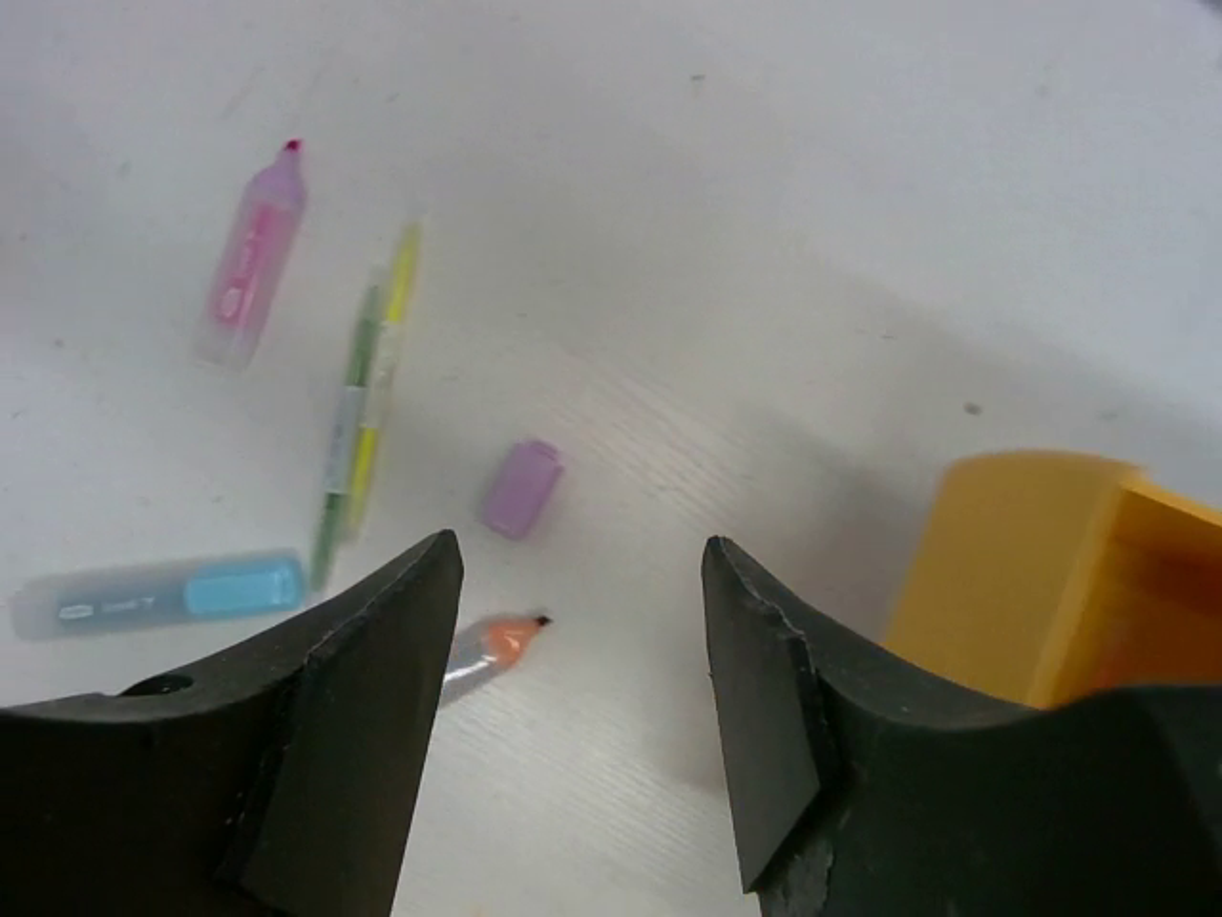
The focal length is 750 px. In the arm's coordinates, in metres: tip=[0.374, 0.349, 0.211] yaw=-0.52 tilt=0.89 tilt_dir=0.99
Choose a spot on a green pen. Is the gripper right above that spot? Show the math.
Green pen: pixel (346, 428)
Where the gripper would land: (566, 505)
Offset right in the picture ≈ -0.099 m
Offset up in the picture ≈ 0.034 m
Picture right, in the arm's axes = (cos(yaw), sin(yaw)) = (cos(-0.52), sin(-0.52)) = (0.868, -0.497)
Picture up, in the arm's axes = (-sin(yaw), cos(yaw)) = (0.497, 0.868)
Move = offset right × picture right + offset up × picture up = -0.099 × (0.868, -0.497) + 0.034 × (0.497, 0.868) = (-0.069, 0.079) m
Goal = tip + move = (0.374, 0.349) + (-0.069, 0.079) = (0.305, 0.428) m
Distance to move = √((-0.069)² + 0.079²) = 0.105 m
Lined up (within 0.02 m)? 0.105 ≥ 0.02, so no
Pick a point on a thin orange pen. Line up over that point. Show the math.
Thin orange pen: pixel (489, 648)
Where the gripper would land: (566, 505)
Offset right in the picture ≈ -0.034 m
Offset up in the picture ≈ -0.066 m
Picture right, in the arm's axes = (cos(yaw), sin(yaw)) = (cos(-0.52), sin(-0.52)) = (0.868, -0.497)
Picture up, in the arm's axes = (-sin(yaw), cos(yaw)) = (0.497, 0.868)
Move = offset right × picture right + offset up × picture up = -0.034 × (0.868, -0.497) + (-0.066) × (0.497, 0.868) = (-0.062, -0.040) m
Goal = tip + move = (0.374, 0.349) + (-0.062, -0.040) = (0.312, 0.309) m
Distance to move = √((-0.062)² + (-0.040)²) = 0.074 m
Lined up already (within 0.02 m)? 0.074 ≥ 0.02, so no
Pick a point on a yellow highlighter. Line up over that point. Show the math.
Yellow highlighter: pixel (388, 348)
Where the gripper would land: (566, 505)
Offset right in the picture ≈ -0.080 m
Offset up in the picture ≈ 0.071 m
Picture right, in the arm's axes = (cos(yaw), sin(yaw)) = (cos(-0.52), sin(-0.52)) = (0.868, -0.497)
Picture up, in the arm's axes = (-sin(yaw), cos(yaw)) = (0.497, 0.868)
Move = offset right × picture right + offset up × picture up = -0.080 × (0.868, -0.497) + 0.071 × (0.497, 0.868) = (-0.034, 0.101) m
Goal = tip + move = (0.374, 0.349) + (-0.034, 0.101) = (0.340, 0.450) m
Distance to move = √((-0.034)² + 0.101²) = 0.107 m
Lined up already (within 0.02 m)? 0.107 ≥ 0.02, so no
